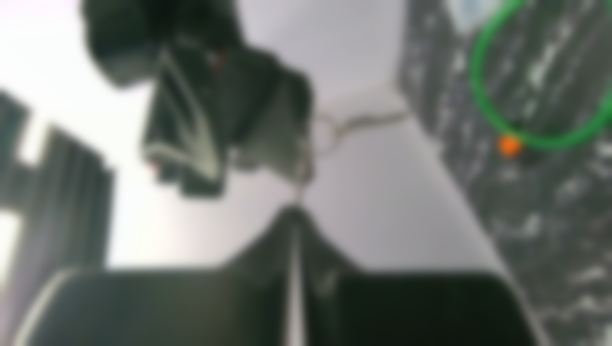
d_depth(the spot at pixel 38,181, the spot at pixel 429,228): 144.6 centimetres
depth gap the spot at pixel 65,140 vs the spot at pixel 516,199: 189.3 centimetres
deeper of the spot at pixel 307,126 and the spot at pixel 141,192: the spot at pixel 141,192
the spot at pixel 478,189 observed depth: 66.7 centimetres
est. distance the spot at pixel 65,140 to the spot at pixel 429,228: 277.7 centimetres
